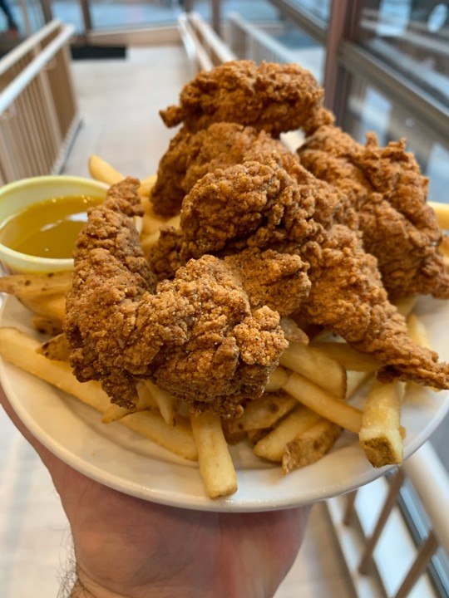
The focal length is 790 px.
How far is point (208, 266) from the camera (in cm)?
34.3
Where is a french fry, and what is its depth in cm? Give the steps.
Position in the image: (214, 455)
Edges: (203, 413), (224, 495)
Span in pixels = sqrt((224 - 203)**2 + (495 - 413)**2) = 85 px
Real span ~ 3.7 cm
Distance from the camera = focal length * real span / span in pixels = 790 * 3.7 / 85 = 34.4 cm
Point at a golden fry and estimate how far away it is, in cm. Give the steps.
Position in the image: (382, 424)
Edges: (380, 466), (385, 384)
Span in pixels = sqrt((385 - 380)**2 + (466 - 384)**2) = 82 px
Real span ~ 3.6 cm
Distance from the camera = focal length * real span / span in pixels = 790 * 3.6 / 82 = 34.7 cm
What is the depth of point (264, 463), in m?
0.366
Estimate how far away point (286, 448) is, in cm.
35.8
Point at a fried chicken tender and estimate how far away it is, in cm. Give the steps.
Position in the image: (165, 318)
Edges: (74, 258), (265, 383)
Span in pixels = sqrt((265 - 74)**2 + (383 - 258)**2) = 228 px
Real span ~ 9.5 cm
Distance from the camera = focal length * real span / span in pixels = 790 * 9.5 / 228 = 32.9 cm
